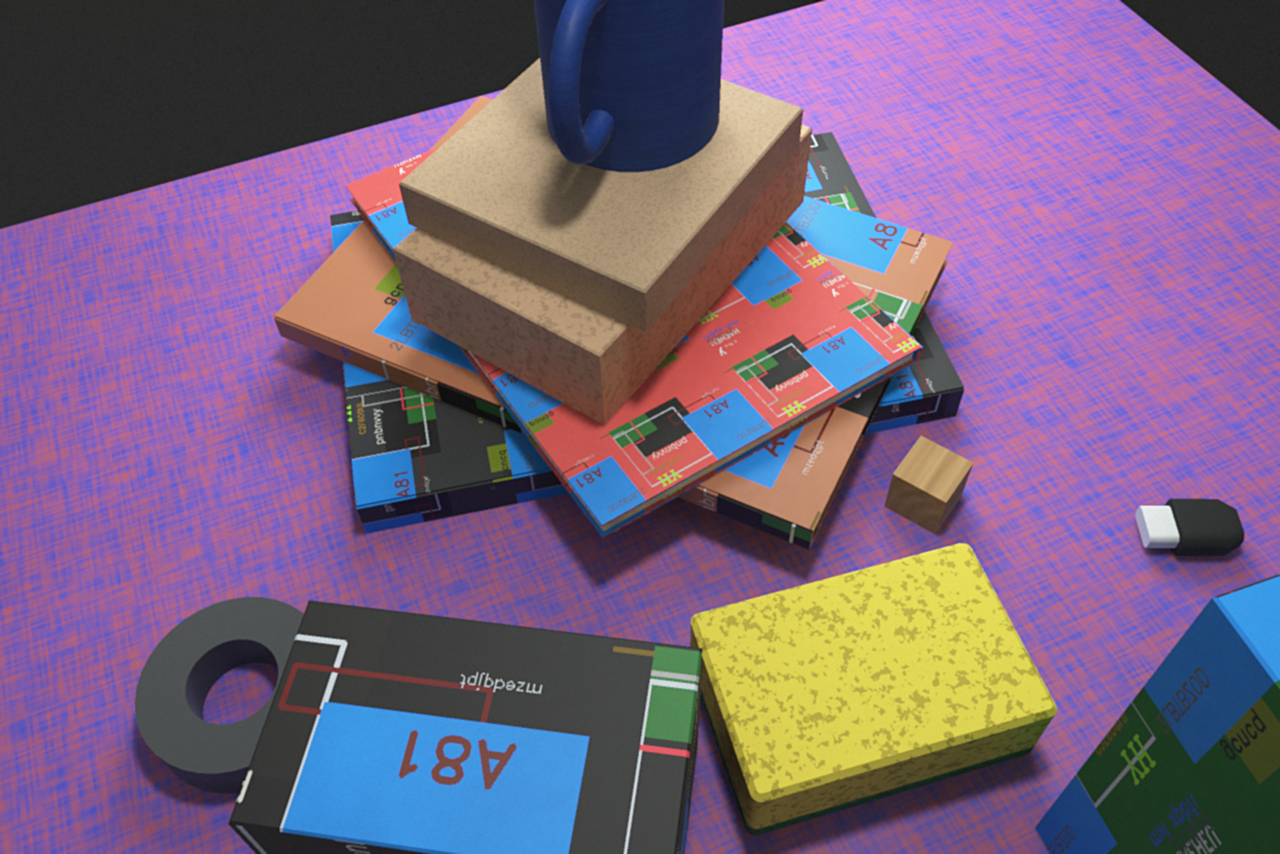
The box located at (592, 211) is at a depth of 416 mm.
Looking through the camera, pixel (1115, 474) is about 466 mm away.
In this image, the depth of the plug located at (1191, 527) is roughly 434 mm.
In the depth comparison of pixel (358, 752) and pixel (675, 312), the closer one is pixel (358, 752).
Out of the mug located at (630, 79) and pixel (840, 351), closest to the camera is the mug located at (630, 79).
